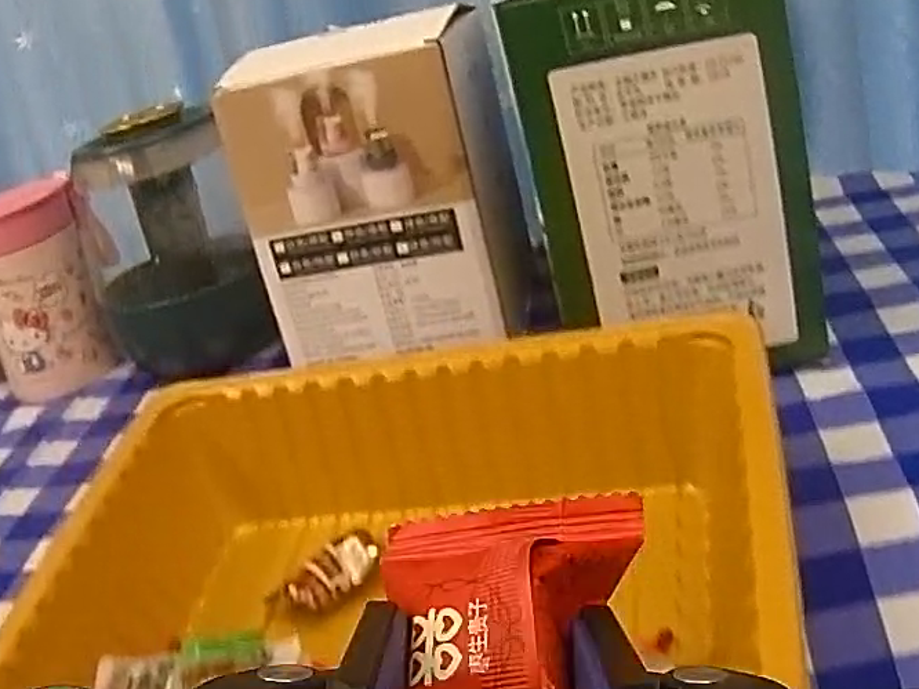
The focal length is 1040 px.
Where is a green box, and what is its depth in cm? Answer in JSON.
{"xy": [646, 47], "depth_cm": 42.6}
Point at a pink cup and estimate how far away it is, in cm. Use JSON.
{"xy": [18, 240], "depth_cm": 64.1}
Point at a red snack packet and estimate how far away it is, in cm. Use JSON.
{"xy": [486, 588], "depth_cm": 14.2}
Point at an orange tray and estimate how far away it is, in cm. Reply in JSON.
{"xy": [225, 483], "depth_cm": 46.4}
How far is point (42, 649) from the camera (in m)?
0.343
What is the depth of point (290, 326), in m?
0.599
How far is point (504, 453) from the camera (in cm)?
43.4
